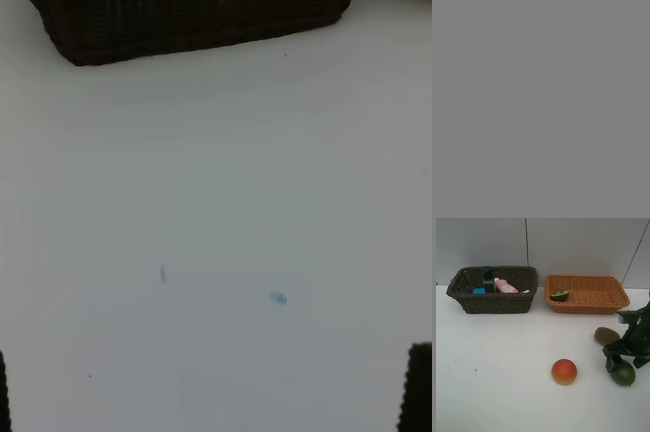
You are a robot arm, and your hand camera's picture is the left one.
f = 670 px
**Question:** hand lined up w/ the dark brown basket @ (192, 12) to within 0.02 m?
1) Yes
2) No
**Answer:** 1

**Question:** How far must the end effector move forward until its tips are level with the dark brown basket @ (192, 12)?
1) 0.427 m
2) 0.616 m
**Answer:** 1

